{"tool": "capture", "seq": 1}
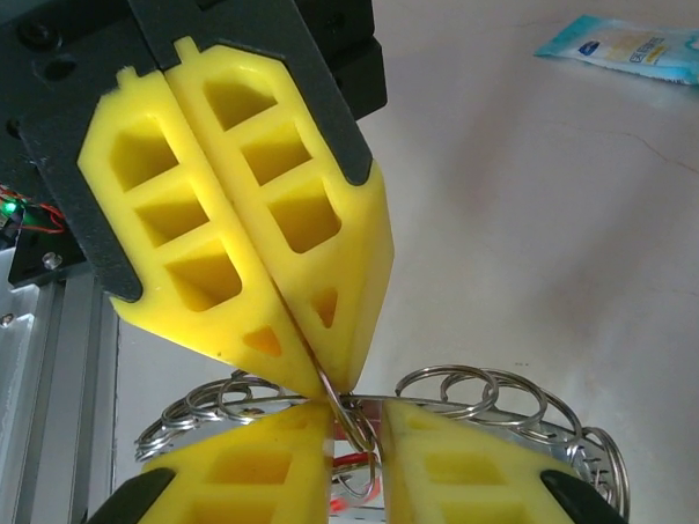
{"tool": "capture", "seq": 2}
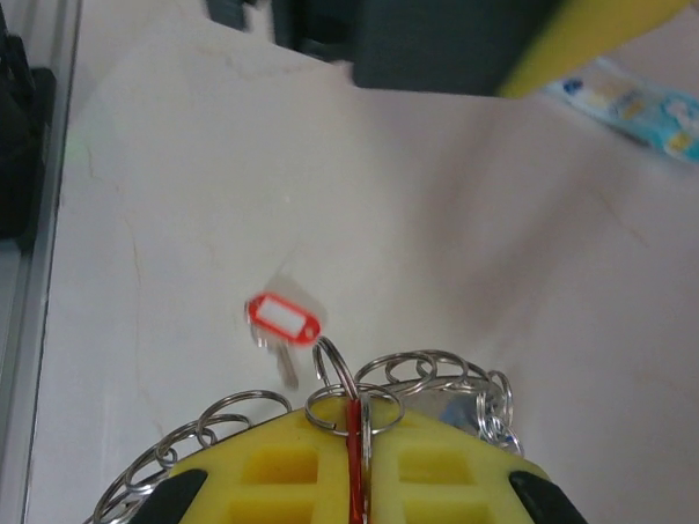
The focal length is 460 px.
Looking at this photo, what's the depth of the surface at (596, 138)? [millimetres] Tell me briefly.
It's roughly 402 mm from the lens.
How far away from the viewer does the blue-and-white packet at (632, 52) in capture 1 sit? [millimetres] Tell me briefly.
Around 404 mm.
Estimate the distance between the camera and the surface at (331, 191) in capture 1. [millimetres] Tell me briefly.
That's 78 mm.
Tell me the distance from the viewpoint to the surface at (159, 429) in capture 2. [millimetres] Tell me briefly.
Depth: 249 mm.
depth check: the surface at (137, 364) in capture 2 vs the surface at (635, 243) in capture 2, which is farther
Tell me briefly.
The surface at (635, 243) in capture 2, by depth.
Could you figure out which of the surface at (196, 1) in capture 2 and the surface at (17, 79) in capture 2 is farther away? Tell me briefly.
The surface at (196, 1) in capture 2 is further away.
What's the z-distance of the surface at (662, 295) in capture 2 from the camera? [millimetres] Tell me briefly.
The depth is 313 mm.
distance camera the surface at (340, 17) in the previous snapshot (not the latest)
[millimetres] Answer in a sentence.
The surface at (340, 17) in the previous snapshot (not the latest) sits about 117 mm away.
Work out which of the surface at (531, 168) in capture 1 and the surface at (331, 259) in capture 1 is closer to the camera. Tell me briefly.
It's the surface at (331, 259) in capture 1.
